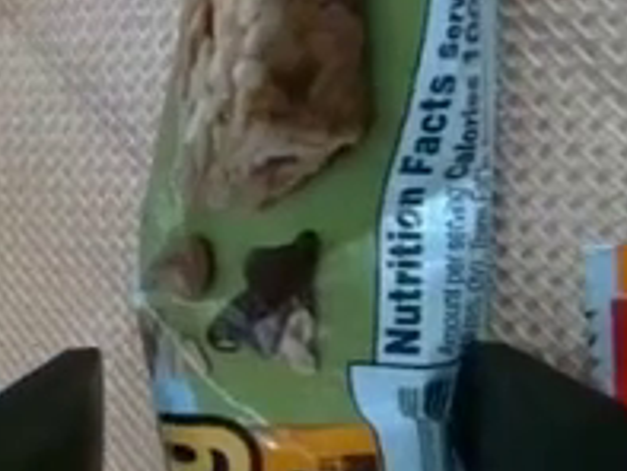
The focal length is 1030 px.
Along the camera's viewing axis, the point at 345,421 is 9.8 centimeters out.
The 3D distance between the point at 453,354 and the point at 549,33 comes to 3.4 centimeters.
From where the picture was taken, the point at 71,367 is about 9.7 centimeters away.
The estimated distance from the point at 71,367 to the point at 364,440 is 2.8 centimeters.
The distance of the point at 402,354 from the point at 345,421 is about 0.8 centimeters.
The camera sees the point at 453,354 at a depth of 10.1 centimeters.
